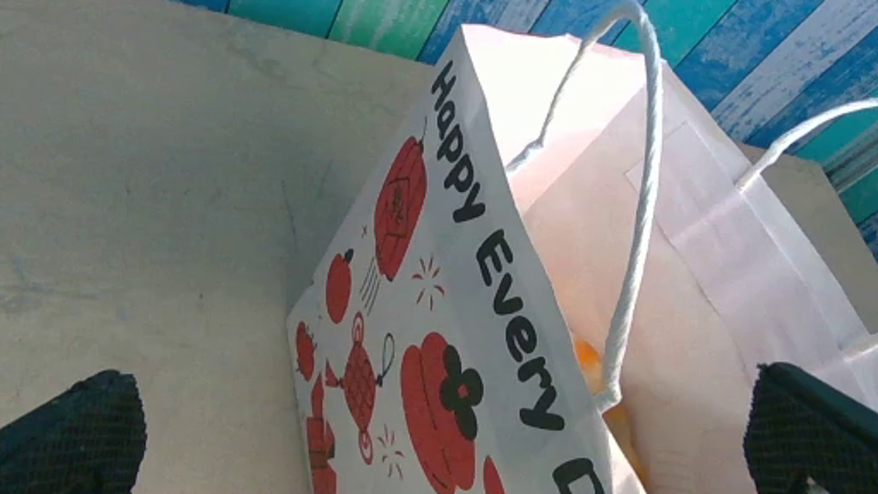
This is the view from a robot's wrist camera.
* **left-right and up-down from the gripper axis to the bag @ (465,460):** Right 0.7 cm, down 11.8 cm
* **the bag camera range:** 22.7 cm
